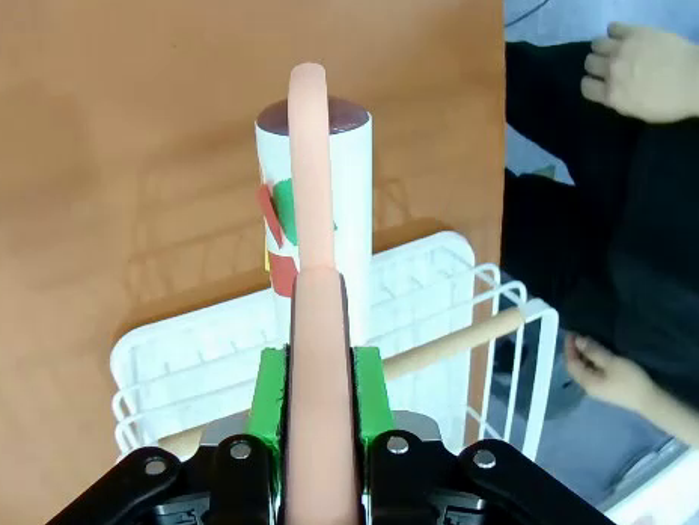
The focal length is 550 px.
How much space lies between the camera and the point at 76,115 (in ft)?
0.991

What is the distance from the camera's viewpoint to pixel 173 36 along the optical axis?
1.004ft

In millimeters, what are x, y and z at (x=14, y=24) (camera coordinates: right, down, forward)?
(-198, -140, 260)

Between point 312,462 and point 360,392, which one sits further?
point 360,392

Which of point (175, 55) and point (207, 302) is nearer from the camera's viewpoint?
point (175, 55)

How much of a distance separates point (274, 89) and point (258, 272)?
0.137m

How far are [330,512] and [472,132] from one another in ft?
1.224

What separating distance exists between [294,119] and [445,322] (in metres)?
0.381

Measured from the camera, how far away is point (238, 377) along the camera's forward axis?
0.444 m

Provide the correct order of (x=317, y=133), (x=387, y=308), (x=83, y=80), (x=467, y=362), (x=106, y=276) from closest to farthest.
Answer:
(x=317, y=133) → (x=83, y=80) → (x=106, y=276) → (x=387, y=308) → (x=467, y=362)

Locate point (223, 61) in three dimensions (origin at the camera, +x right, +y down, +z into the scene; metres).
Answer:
(-0.079, -0.128, 0.326)

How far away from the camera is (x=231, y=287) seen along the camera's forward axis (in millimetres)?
404

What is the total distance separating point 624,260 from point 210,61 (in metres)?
0.465

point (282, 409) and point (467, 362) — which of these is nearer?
point (282, 409)

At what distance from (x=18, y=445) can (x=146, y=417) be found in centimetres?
12.0

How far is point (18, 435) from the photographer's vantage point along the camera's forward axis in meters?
0.384

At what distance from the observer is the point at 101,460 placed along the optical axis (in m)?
0.428

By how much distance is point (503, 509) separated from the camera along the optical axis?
10.0cm

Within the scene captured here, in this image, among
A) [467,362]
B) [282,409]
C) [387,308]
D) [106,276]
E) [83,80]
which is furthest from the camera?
[467,362]

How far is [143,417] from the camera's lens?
40.2 centimetres

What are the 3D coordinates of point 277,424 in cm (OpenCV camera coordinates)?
(-1.6, 3.8, 12.3)

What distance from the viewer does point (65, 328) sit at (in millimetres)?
362

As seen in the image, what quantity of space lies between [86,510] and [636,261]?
1.862ft
